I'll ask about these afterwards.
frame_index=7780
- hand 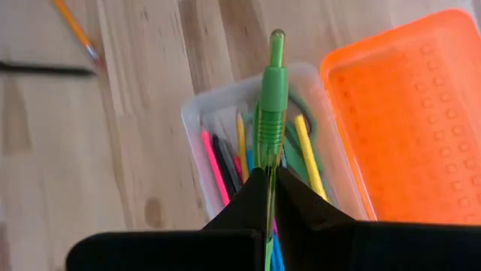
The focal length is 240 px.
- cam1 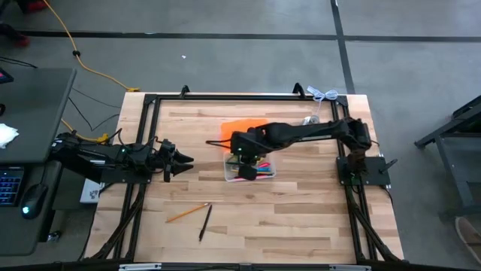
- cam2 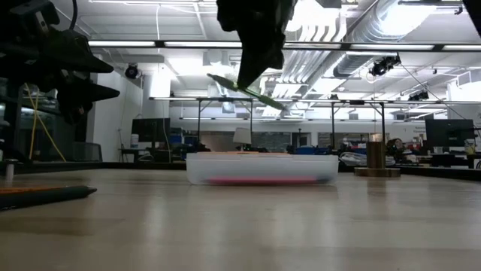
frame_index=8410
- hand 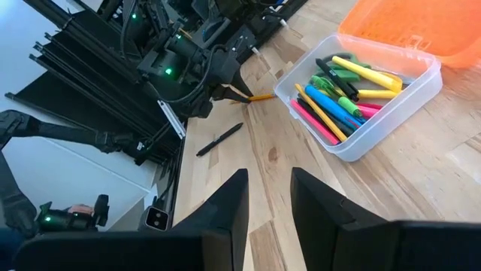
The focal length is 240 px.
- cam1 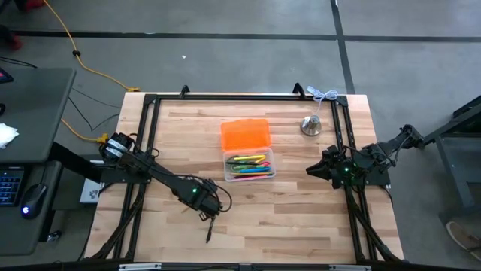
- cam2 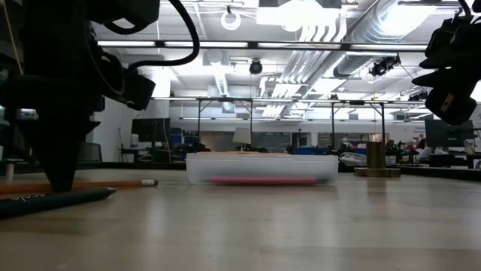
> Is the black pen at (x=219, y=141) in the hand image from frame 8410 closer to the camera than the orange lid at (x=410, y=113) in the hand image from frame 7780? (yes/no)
no
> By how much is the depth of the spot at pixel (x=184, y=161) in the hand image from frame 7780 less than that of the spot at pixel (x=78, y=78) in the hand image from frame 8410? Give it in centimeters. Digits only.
244.0
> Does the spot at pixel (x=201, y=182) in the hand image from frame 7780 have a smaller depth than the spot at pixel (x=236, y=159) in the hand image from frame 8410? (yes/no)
yes
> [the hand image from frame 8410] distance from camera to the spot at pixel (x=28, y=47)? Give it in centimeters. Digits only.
264.2
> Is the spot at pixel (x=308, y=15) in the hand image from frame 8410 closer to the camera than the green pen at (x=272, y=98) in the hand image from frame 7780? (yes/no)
no
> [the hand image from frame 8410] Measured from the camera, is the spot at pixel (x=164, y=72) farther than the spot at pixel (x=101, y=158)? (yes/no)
no
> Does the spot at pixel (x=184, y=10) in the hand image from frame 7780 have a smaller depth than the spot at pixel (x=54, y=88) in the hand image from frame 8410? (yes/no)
yes
